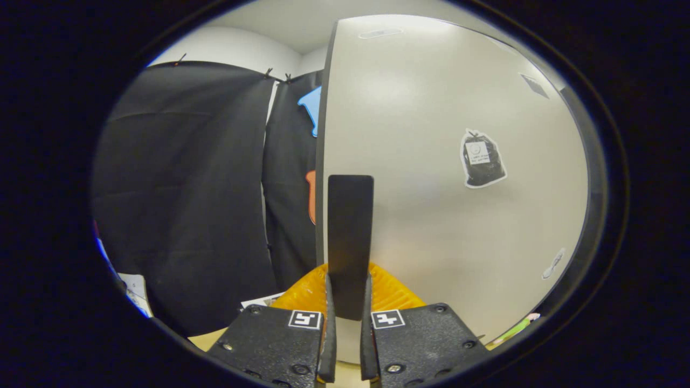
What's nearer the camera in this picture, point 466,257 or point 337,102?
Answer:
It looks like point 466,257 is nearer.
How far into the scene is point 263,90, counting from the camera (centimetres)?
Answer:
I'd estimate 75.2 centimetres.
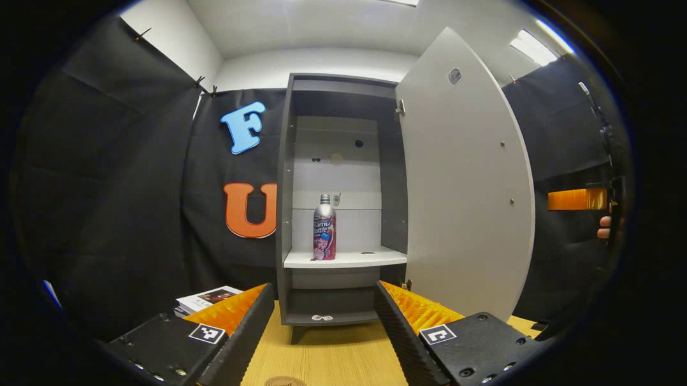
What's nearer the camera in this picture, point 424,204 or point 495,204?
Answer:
It looks like point 495,204 is nearer.
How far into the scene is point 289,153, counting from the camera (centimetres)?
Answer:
I'd estimate 55.8 centimetres.
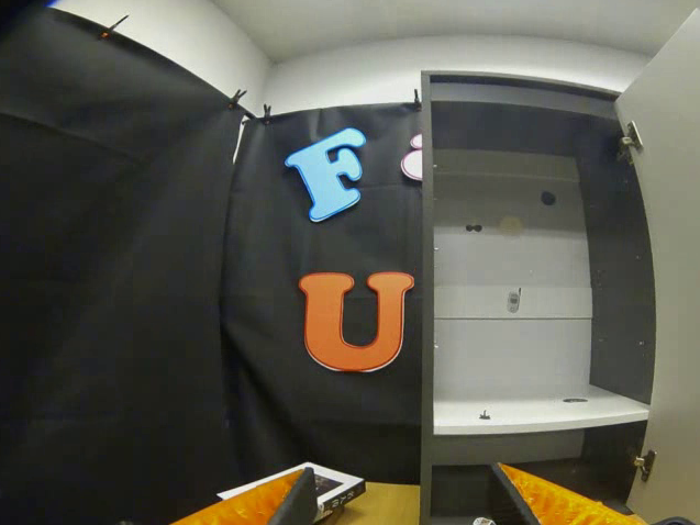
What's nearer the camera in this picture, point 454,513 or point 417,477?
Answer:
It looks like point 454,513 is nearer.
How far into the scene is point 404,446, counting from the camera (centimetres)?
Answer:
I'd estimate 74.2 centimetres.
